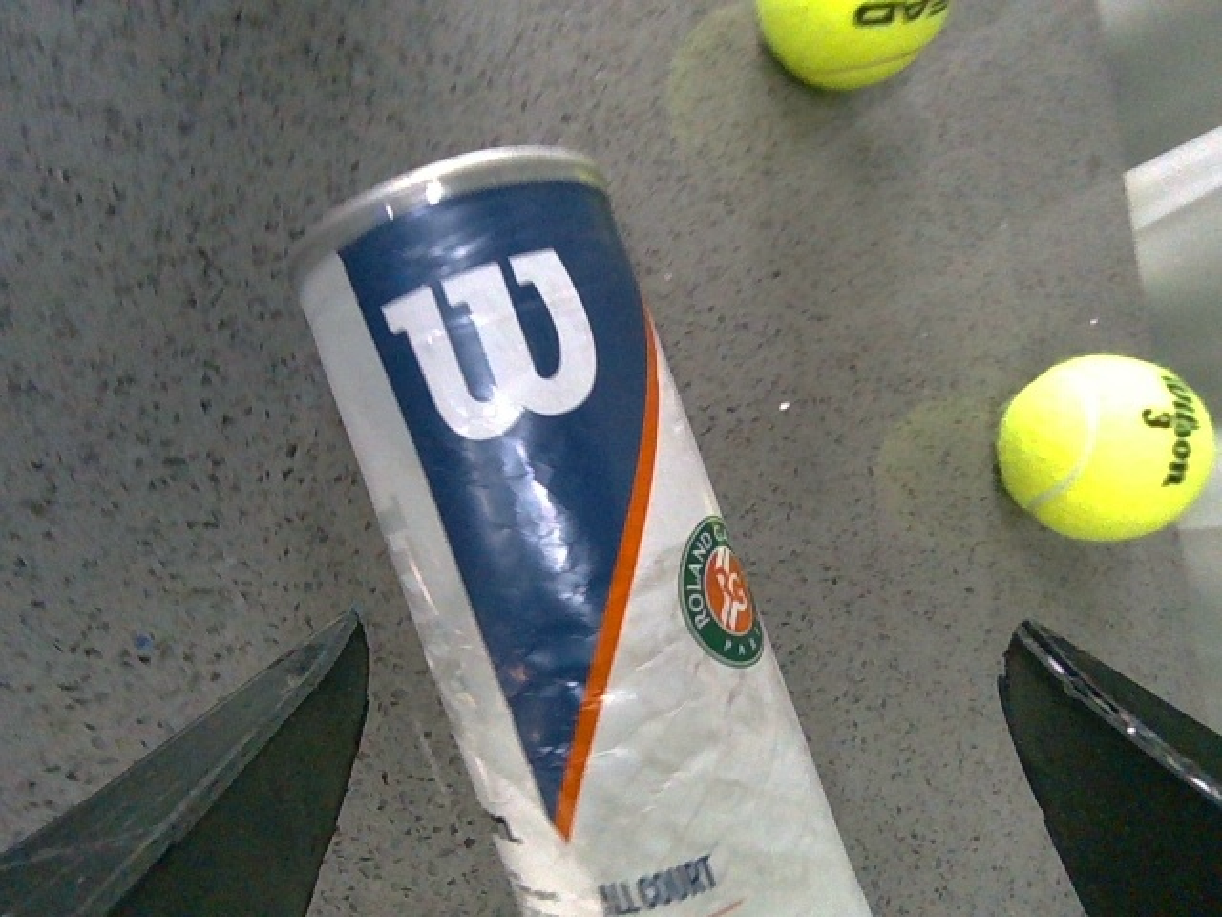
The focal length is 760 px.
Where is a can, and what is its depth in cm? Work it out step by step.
Pixel: (617, 702)
Endpoints: (414, 624), (719, 513)
Apparent span = √((719 − 414)² + (624 − 513)²) = 325 px
Actual span ≈ 6.0 cm
Distance from the camera = focal length × actual span / apparent span = 760 × 6.0 / 325 = 14.0 cm
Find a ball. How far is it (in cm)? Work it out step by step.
Pixel: (1104, 444)
Endpoints: (1105, 356), (1105, 539)
Apparent span = 539 − 356 = 183 px
Actual span ≈ 6.7 cm
Distance from the camera = focal length × actual span / apparent span = 760 × 6.7 / 183 = 27.8 cm
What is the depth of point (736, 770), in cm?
13.7
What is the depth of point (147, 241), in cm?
17.8
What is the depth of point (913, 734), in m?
0.266
